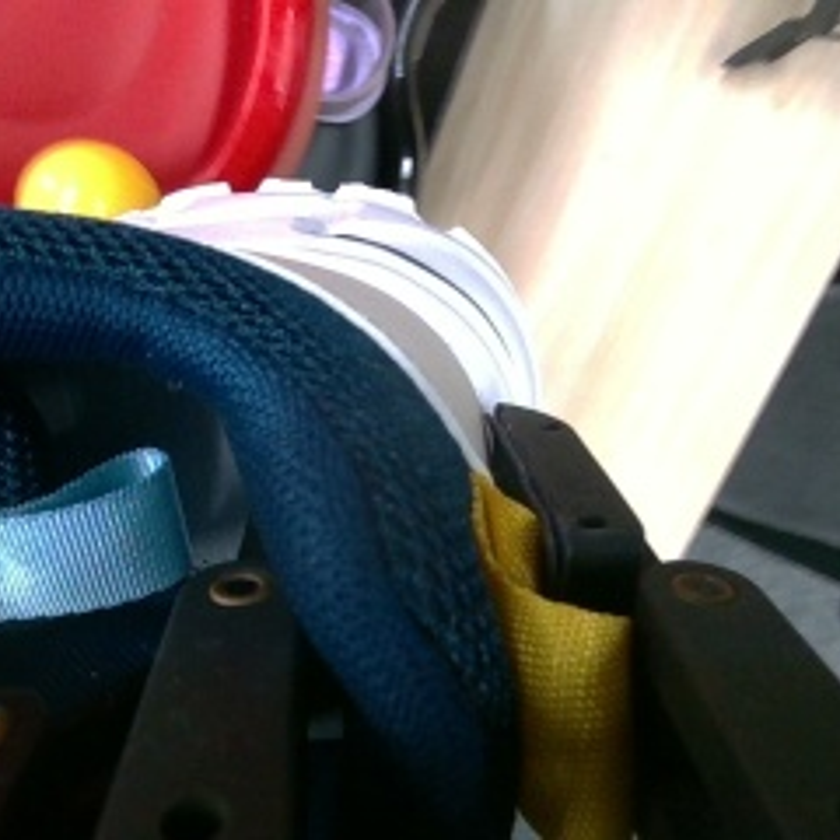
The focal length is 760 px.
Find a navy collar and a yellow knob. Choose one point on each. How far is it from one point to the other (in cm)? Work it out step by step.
Navy collar: at (351, 474), depth: about 7.4 cm
Yellow knob: at (89, 180), depth: about 16.1 cm
Gap across the image: about 8.0 cm
Depth gap = 16.1 - 7.4 = 8.7 cm
Total distance = sqrt(gap across the image^2 + depth gap^2) = sqrt(8.0^2 + 8.7^2) = 11.8 cm
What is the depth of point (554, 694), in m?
0.07
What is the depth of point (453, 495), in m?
0.08
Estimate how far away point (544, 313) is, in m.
0.48
